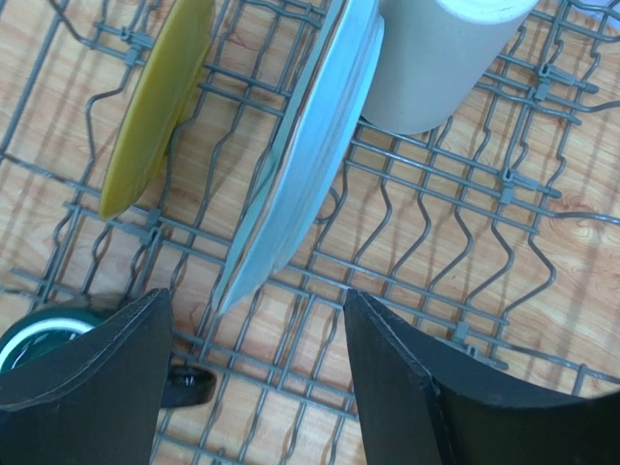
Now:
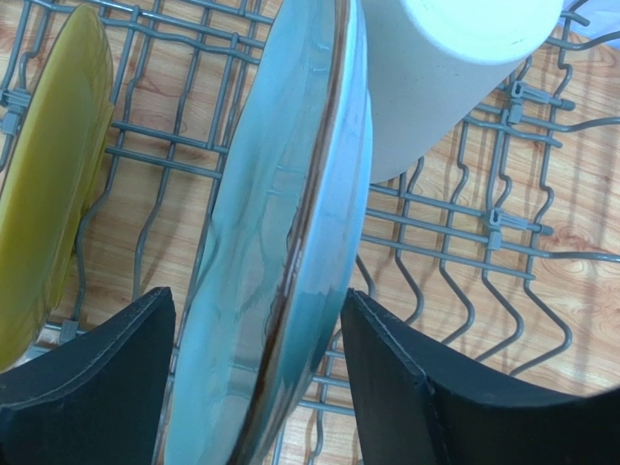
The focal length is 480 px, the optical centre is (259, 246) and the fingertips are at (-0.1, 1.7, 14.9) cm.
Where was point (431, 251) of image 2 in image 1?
[450, 198]
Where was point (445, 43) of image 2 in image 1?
[449, 4]
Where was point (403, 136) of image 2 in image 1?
[428, 86]
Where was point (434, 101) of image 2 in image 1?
[447, 57]
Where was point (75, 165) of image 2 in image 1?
[174, 93]
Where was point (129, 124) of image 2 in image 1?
[219, 67]
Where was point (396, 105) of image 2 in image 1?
[419, 56]
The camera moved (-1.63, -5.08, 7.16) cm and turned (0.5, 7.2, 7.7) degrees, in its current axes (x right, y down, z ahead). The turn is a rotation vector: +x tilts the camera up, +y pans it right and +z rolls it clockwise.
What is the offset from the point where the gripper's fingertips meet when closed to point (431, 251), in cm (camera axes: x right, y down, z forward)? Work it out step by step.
Same point in image 1: (450, 198)
Lens distortion: small
Corrected for the turn = (450, 198) rotated by (-0.5, -7.2, -7.7) degrees = (376, 184)
Parallax in y = 184 − 251 = -67 px
Pixels from centre = 184 − 246 = -62 px
Depth = (focal length × move down − pixels from centre × move ahead) / parallax = (480 × (-5.08) − (-62) × 7.16) / (-67) = (-2438.4 − (-443.92)) / (-67) = -1994.48 / (-67) = 29.8 cm
Right of the camera = (x − centre x) × depth / focal length = (431 − 259) × 29.8 / 480 = 10.7 cm
Down from the camera = (y − centre y) × depth / focal length = (251 − 246) × 29.8 / 480 = 0.3 cm
From the fingertips = (right, down, depth) − fingertips = (10.7, 0.3, 29.8) − (-0.1, 1.7, 14.9) = (10.8, -1.4, 14.9) cm
Between the fingers? no
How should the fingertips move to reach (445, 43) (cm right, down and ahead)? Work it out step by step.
Same point in image 1: (449, 4)
Lens distortion: small
Corrected for the turn = (449, 4) rotated by (-0.5, -7.2, -7.7) degrees = (350, -1)
Parallax in x = 350 − 445 = -95 px
Pixels from centre = 350 − 259 = 91 px
Depth = (focal length × move right − pixels from centre × move ahead) / parallax = (480 × (-1.63) − 91 × 7.16) / (-95) = (-782.4 − 651.56) / (-95) = -1433.96 / (-95) = 15.1 cm
Right of the camera = (x − centre x) × depth / focal length = (445 − 259) × 15.1 / 480 = 5.9 cm
Down from the camera = (y − centre y) × depth / focal length = (43 − 246) × 15.1 / 480 = -6.4 cm
From the fingertips = (right, down, depth) − fingertips = (5.9, -6.4, 15.1) − (-0.1, 1.7, 14.9) = (6.0, -8.1, 0.2) cm
Between the fingers? no
